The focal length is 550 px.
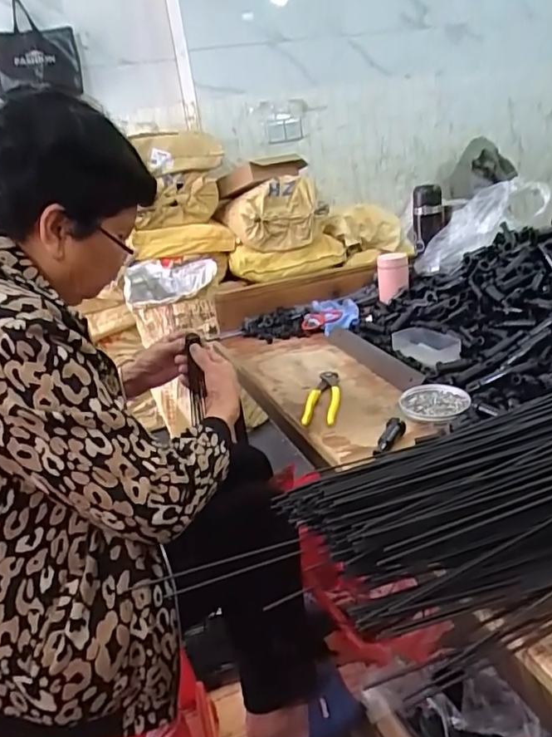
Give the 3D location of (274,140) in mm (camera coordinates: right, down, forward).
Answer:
(-8, -1119, 2692)

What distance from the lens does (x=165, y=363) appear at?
0.941 m

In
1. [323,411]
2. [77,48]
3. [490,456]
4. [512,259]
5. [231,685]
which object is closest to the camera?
[490,456]

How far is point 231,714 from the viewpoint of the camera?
1168mm

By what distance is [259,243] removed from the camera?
2168 millimetres

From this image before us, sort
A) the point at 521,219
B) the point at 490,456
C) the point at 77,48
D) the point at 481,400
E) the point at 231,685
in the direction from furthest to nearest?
the point at 77,48, the point at 231,685, the point at 521,219, the point at 481,400, the point at 490,456

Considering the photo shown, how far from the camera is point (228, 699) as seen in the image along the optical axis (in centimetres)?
119.2

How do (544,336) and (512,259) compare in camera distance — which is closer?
(544,336)

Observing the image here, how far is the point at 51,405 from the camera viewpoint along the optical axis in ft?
1.913

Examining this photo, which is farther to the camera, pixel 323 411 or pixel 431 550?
pixel 323 411

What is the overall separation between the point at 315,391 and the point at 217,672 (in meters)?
0.784

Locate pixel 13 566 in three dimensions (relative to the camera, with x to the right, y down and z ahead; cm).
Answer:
(-30.2, 22.7, 63.4)

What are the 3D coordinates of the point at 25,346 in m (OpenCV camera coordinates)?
(-0.260, -0.023, 0.570)

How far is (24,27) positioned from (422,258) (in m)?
2.013

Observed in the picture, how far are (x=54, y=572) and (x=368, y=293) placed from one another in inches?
33.20

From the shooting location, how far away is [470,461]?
0.632 meters

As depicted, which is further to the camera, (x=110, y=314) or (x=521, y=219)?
(x=110, y=314)

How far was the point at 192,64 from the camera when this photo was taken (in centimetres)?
225.4

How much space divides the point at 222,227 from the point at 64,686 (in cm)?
183.7

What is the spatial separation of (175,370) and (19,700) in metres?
0.505

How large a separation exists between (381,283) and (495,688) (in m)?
0.758

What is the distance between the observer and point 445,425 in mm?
696

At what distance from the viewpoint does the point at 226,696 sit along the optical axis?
3.930 ft
